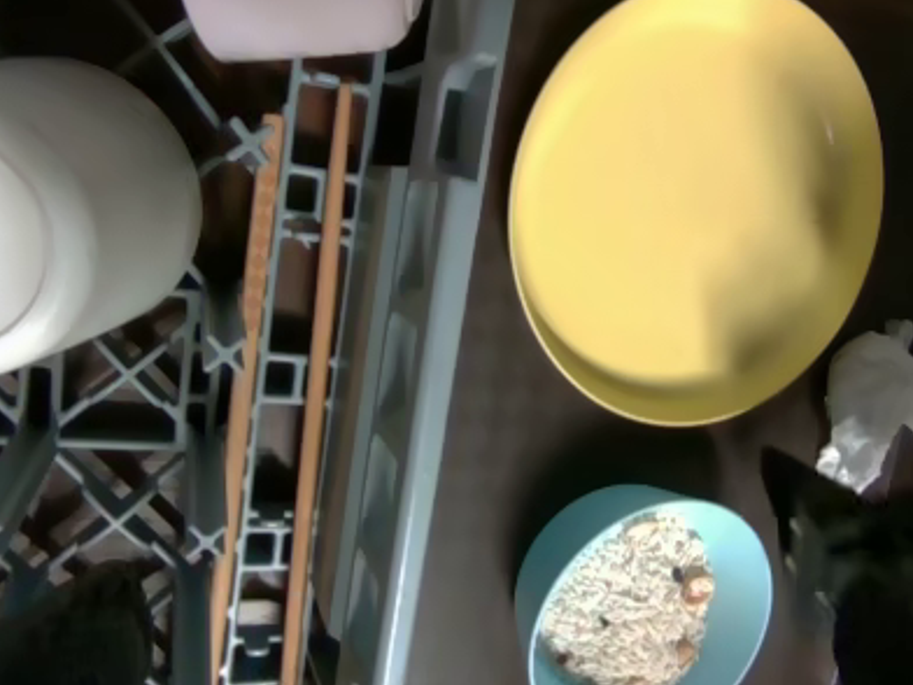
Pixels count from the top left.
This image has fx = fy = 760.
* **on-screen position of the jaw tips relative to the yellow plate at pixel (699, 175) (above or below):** Below.
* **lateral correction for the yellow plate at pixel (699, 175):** Right 9.3 cm.
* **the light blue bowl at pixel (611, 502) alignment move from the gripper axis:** Right 5.4 cm / down 13.5 cm.
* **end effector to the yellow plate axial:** 25.6 cm.
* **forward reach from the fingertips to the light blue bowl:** 19.4 cm.
